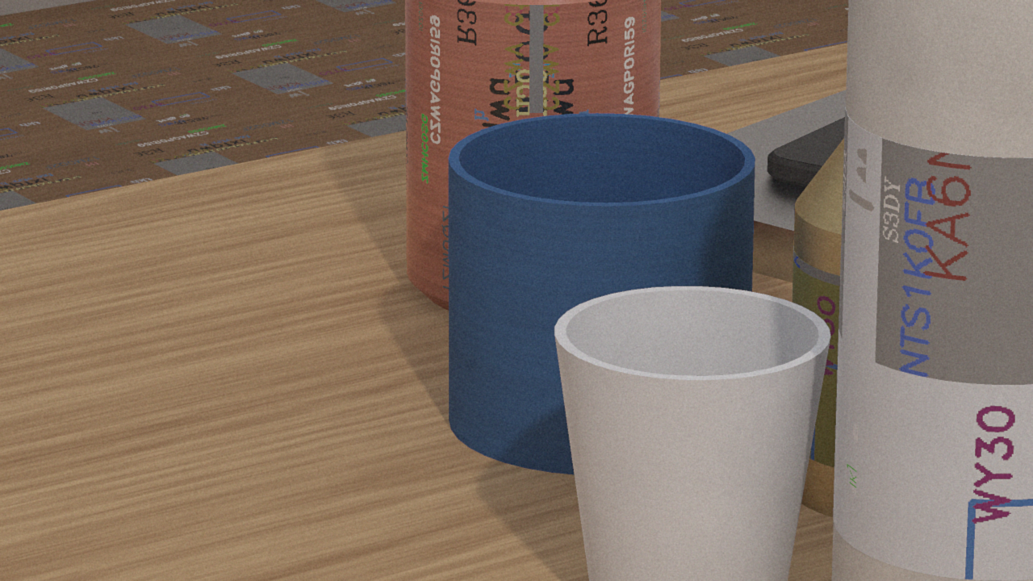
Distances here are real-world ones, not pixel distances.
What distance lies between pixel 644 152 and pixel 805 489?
0.133 meters

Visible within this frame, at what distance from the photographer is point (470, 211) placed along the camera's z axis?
126.2 cm

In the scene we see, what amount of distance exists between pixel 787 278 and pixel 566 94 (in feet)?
0.378

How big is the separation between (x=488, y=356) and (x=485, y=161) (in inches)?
2.68

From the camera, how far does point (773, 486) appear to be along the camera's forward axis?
1140 mm

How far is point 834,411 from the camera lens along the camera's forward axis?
1.227 meters

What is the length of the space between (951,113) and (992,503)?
10.0 cm

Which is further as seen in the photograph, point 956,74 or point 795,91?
point 795,91

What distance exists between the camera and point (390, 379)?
1341 millimetres

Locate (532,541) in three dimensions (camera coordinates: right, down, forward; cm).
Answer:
(0.4, 7.0, 122.0)

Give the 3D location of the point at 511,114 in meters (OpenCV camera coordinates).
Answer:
(-0.002, -0.054, 1.359)

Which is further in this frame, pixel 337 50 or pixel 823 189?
pixel 337 50

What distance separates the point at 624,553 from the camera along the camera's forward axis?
114.8 centimetres

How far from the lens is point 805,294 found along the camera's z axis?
1.227 meters

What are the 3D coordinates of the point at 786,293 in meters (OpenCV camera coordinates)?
(0.087, 0.001, 1.417)

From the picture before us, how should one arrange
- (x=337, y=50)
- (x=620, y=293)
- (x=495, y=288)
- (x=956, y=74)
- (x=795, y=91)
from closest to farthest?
(x=956, y=74), (x=620, y=293), (x=495, y=288), (x=795, y=91), (x=337, y=50)

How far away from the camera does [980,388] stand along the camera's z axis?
107.7 centimetres

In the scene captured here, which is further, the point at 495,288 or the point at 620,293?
the point at 495,288

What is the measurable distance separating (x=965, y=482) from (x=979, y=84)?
4.02 inches

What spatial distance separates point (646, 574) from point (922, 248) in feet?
0.427

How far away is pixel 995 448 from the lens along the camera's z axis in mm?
1082

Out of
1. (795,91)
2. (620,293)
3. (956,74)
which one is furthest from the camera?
(795,91)

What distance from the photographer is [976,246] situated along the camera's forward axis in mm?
1065
